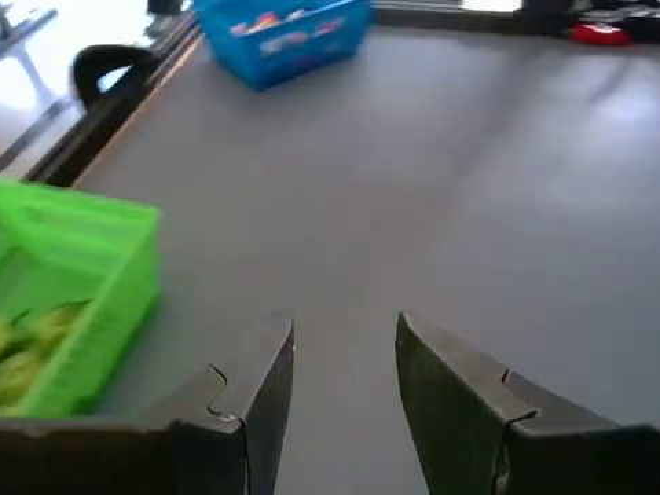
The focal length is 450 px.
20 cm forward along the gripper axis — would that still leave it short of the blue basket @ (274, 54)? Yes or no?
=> Yes.
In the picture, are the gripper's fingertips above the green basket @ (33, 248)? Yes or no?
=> No.
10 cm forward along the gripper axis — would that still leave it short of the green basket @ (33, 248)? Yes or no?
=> Yes.
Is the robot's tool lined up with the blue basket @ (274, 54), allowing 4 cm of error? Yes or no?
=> No.
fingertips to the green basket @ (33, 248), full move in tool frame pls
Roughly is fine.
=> It's 0.18 m to the left, 0.04 m down and 0.16 m forward in the gripper's frame.
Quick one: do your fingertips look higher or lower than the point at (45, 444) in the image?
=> The fingertips are higher in the image.
